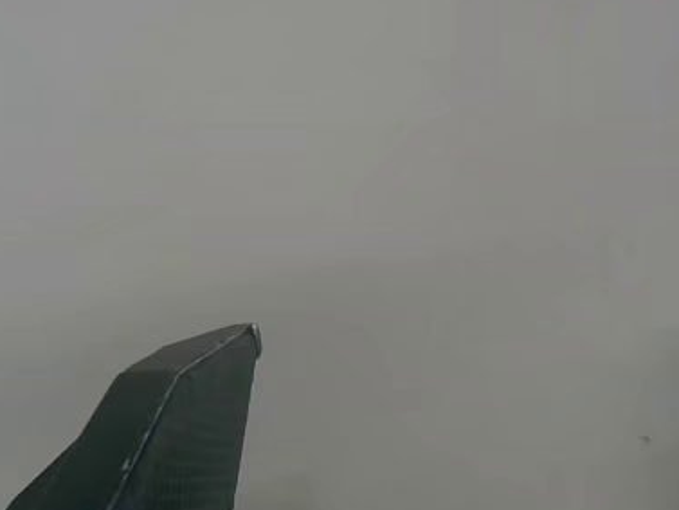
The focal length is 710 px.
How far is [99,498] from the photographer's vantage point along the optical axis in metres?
0.061

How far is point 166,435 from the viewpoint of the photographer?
0.070 m

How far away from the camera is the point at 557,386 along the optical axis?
10.9 cm

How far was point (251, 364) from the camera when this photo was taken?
0.323 feet

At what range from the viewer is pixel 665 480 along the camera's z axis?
0.096 metres

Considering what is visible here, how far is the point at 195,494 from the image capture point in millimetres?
75

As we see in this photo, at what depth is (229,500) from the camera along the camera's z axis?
0.087 m
